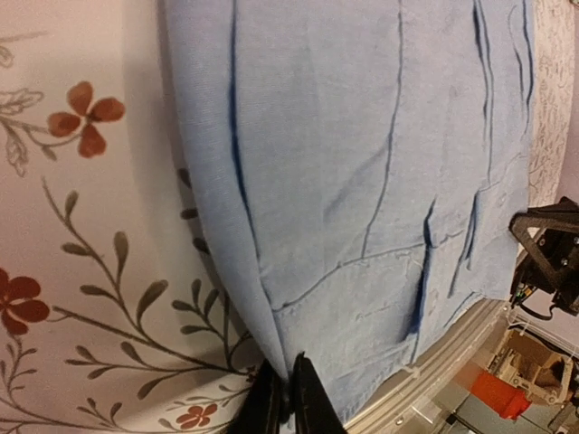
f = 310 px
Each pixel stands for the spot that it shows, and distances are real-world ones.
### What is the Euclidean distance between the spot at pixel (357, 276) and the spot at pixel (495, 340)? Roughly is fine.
24 inches

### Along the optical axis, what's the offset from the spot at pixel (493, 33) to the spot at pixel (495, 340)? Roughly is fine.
15 inches

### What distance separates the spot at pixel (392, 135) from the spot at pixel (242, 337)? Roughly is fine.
3 inches

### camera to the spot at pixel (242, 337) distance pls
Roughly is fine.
4 inches

